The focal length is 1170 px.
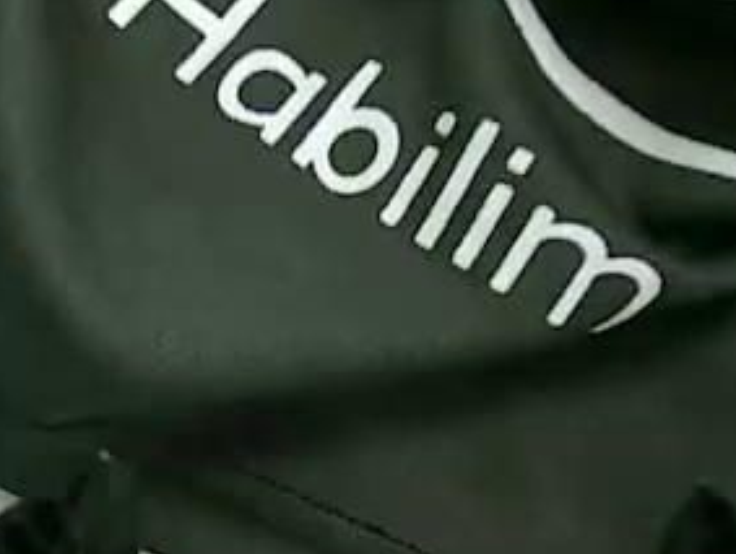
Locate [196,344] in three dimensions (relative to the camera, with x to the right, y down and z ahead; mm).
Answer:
(-24, 10, 167)

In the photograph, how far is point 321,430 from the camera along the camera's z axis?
17.8cm

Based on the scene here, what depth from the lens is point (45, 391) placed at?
17.0 cm

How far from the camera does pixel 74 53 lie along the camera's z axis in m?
0.18

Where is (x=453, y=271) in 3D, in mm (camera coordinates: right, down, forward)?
(12, -1, 175)

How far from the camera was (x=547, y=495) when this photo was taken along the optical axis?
7.14 inches

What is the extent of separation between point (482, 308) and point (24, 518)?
8.1 cm

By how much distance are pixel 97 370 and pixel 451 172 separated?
0.06 meters

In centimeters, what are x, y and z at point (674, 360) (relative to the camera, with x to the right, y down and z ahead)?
(4.5, 1.2, 18.2)

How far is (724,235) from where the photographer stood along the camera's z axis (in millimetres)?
184

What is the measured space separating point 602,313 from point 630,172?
0.02m

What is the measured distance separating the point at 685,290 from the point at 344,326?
0.05 meters

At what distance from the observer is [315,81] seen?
17.8 centimetres

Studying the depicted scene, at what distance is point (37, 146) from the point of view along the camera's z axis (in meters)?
0.17

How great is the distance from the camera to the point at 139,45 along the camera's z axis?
179 mm

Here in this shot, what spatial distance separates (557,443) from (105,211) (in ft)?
0.25

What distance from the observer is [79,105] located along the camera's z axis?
174 mm
